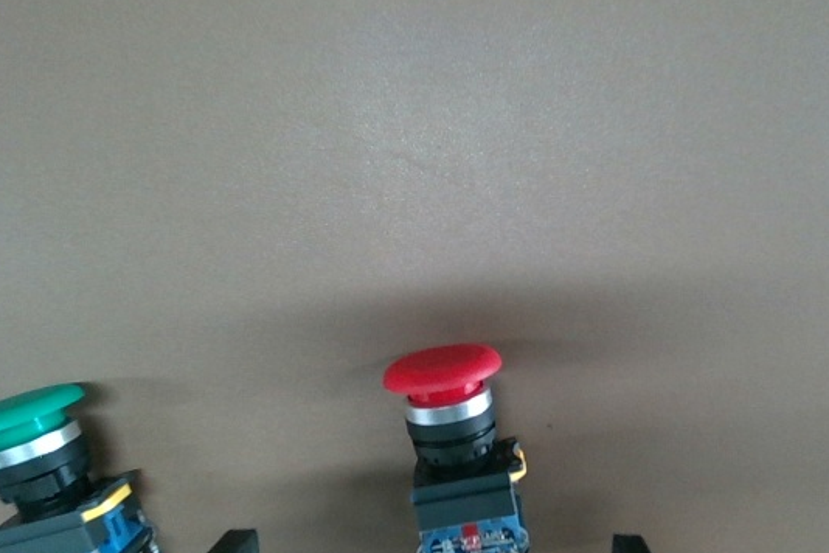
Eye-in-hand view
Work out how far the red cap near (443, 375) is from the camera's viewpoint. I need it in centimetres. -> About 18.9cm
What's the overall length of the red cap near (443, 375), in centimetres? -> About 3.7cm
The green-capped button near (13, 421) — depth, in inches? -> About 7.4in
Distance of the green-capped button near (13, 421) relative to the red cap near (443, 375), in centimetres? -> About 13.6cm
